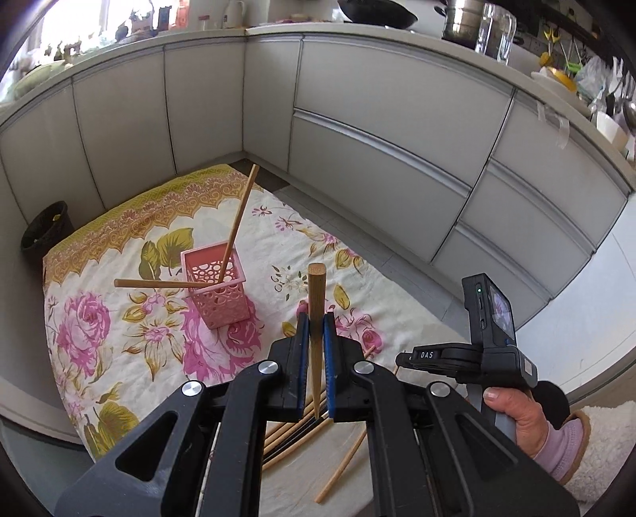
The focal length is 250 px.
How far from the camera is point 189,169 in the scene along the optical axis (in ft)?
3.460

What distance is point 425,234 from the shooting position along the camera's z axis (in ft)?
2.505

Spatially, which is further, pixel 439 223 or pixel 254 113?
pixel 254 113

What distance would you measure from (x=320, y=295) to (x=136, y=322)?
14.60 inches

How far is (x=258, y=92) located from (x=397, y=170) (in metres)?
0.746

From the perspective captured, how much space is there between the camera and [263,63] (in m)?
0.799

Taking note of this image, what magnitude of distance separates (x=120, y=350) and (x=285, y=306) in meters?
0.289

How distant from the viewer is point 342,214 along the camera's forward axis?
3.366ft

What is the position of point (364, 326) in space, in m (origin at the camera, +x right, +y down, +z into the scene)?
(0.072, 0.103, 0.370)

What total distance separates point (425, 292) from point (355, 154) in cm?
55.5

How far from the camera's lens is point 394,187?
0.760m

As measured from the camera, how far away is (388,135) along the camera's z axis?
0.671m

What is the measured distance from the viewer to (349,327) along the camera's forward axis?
0.366m

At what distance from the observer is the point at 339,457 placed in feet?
0.762

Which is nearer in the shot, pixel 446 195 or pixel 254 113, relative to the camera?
pixel 446 195

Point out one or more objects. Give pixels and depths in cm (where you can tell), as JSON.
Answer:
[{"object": "floral cloth", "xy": [119, 330], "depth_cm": 29.1}, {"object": "dark bin", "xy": [46, 231]}, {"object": "wooden chopstick", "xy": [317, 298], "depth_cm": 10.8}, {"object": "pink perforated holder", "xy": [216, 290], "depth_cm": 28.1}]

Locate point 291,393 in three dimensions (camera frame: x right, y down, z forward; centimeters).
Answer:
(-0.9, 4.3, 7.1)
